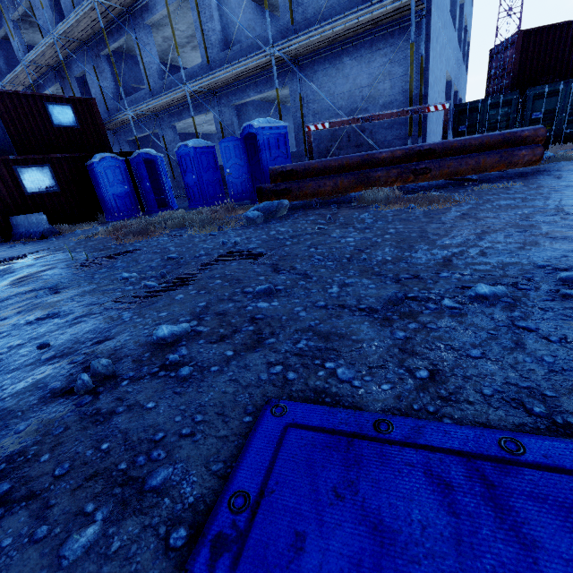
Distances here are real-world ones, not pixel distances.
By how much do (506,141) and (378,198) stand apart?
3968 millimetres

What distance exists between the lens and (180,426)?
4.02 ft

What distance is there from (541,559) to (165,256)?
4.71m

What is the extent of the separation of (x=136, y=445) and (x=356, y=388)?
95 centimetres

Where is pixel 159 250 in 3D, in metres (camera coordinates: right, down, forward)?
(-2.20, -0.63, 4.96)

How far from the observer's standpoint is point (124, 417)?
132 cm

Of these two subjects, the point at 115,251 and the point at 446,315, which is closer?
the point at 446,315

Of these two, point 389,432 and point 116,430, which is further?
point 116,430

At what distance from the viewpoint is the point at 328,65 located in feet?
31.6

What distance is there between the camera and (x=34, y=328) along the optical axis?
247 centimetres

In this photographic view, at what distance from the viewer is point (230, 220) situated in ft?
21.9

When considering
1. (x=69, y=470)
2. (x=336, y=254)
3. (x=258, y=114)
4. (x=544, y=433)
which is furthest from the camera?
(x=258, y=114)

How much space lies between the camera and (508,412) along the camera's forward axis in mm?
1066

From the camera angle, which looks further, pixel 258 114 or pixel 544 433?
pixel 258 114

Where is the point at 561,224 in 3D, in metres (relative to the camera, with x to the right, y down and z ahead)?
(2.92, -0.66, 3.04)

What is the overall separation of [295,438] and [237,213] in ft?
23.9

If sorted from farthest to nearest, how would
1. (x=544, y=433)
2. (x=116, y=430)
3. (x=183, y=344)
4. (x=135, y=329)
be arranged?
1. (x=135, y=329)
2. (x=183, y=344)
3. (x=116, y=430)
4. (x=544, y=433)

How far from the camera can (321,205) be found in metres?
6.95

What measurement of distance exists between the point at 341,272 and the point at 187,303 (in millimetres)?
1426

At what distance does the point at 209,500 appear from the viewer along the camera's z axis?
924mm

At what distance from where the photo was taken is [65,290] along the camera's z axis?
11.4 ft

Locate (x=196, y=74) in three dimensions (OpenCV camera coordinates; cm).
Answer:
(-389, -915, 1238)

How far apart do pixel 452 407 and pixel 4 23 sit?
30405 millimetres
